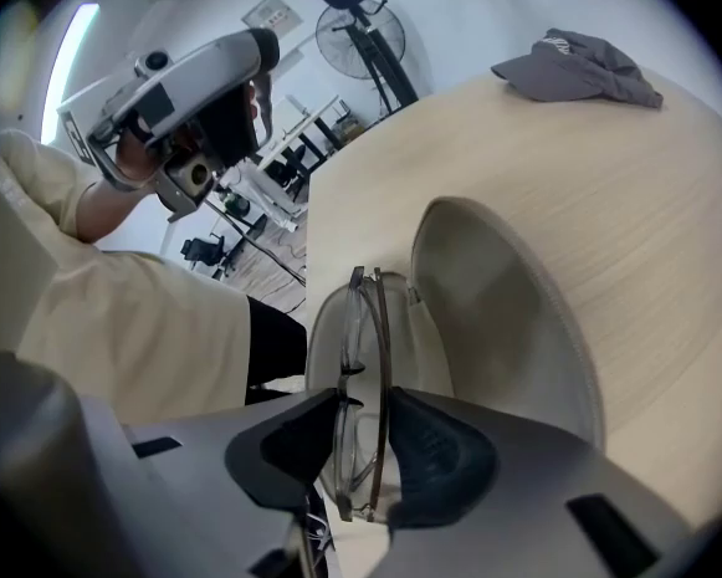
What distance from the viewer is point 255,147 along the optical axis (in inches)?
4.49

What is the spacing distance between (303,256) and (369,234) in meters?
1.922

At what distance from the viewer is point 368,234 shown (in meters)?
0.228

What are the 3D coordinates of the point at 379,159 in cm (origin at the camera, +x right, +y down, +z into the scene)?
(3.1, -21.7, 28.0)

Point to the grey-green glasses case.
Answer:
(496, 337)

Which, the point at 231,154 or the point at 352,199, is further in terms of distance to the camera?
the point at 352,199

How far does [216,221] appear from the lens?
9.480ft

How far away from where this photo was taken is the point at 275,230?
2731 mm

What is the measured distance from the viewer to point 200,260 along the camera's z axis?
2774 millimetres

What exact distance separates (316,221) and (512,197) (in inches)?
11.04

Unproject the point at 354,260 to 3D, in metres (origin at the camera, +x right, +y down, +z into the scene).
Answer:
(-0.007, -0.035, 0.225)

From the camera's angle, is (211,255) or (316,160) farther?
(211,255)

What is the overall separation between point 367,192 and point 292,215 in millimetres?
2547

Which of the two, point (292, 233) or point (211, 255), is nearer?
point (292, 233)

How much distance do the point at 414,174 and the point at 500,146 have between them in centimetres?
11.6

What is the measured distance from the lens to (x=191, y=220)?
254.7 centimetres

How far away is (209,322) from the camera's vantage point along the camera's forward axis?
9.26 inches

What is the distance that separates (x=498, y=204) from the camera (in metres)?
0.149
